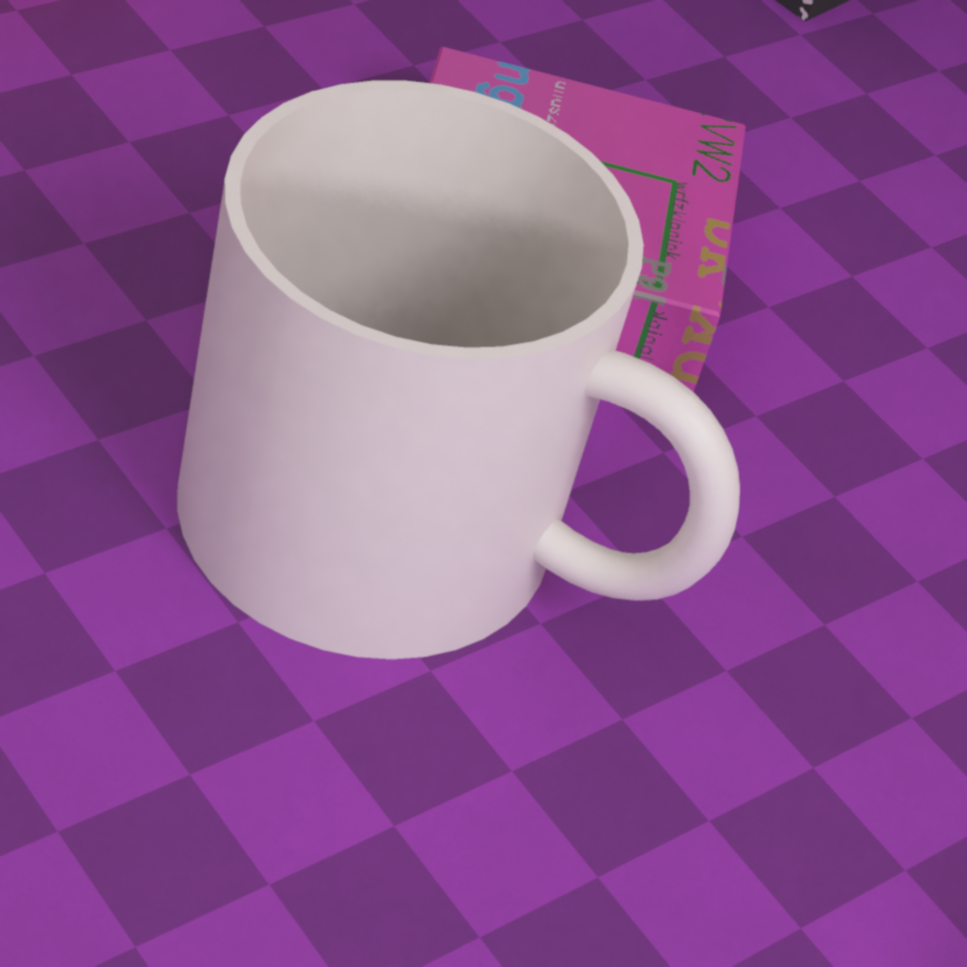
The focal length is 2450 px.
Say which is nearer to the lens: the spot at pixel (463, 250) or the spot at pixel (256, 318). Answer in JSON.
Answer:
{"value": "spot at pixel (256, 318)"}
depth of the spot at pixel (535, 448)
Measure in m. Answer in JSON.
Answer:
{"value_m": 0.482}
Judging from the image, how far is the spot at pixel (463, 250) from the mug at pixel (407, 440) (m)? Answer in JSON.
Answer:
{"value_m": 0.081}
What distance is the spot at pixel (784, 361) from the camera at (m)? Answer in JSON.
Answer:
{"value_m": 0.608}
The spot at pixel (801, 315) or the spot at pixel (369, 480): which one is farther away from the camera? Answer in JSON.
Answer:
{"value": "spot at pixel (801, 315)"}
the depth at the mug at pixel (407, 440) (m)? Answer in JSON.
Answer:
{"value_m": 0.469}
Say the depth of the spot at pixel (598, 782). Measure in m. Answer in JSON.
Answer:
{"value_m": 0.503}
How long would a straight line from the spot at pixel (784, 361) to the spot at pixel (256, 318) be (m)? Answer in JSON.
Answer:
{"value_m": 0.184}
